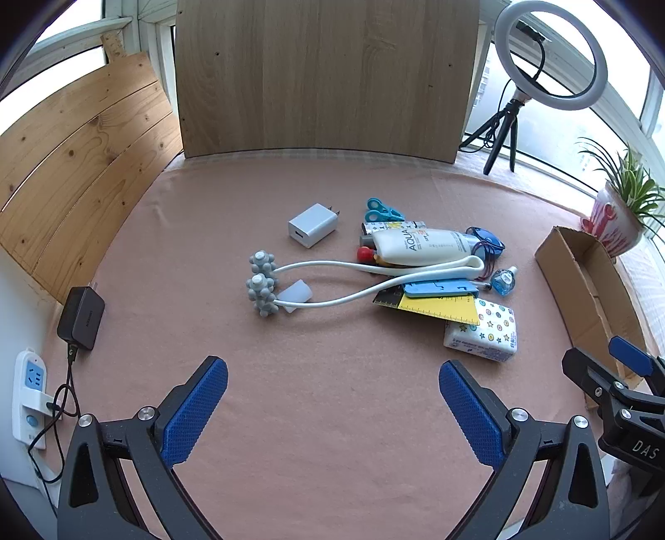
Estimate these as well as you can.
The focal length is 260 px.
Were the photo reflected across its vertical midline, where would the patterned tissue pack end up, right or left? left
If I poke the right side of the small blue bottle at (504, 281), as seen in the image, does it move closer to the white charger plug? yes
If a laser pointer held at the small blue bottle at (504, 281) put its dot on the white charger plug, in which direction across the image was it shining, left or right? left
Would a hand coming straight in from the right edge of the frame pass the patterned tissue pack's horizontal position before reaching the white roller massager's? yes
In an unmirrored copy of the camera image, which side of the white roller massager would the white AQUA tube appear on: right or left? right
